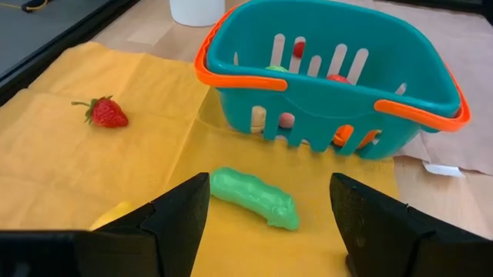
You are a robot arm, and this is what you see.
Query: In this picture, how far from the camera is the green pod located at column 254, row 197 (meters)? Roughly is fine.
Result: 0.21 meters.
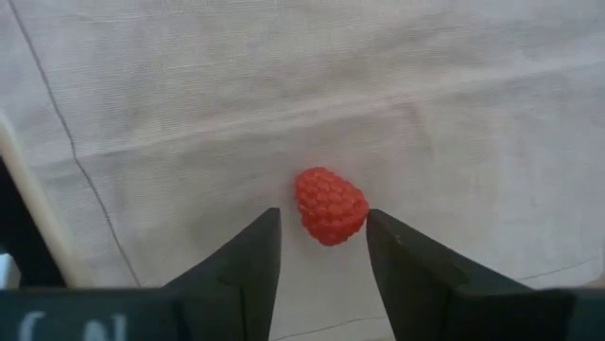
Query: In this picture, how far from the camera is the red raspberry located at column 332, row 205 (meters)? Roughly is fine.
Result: 0.09 meters.
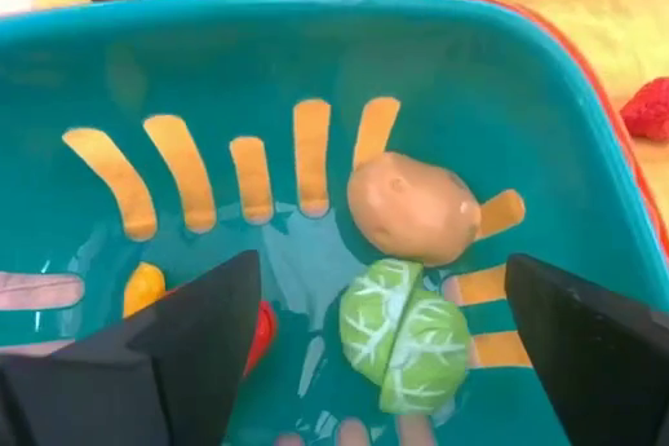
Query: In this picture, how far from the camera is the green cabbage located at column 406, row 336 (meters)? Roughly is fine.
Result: 0.16 meters.
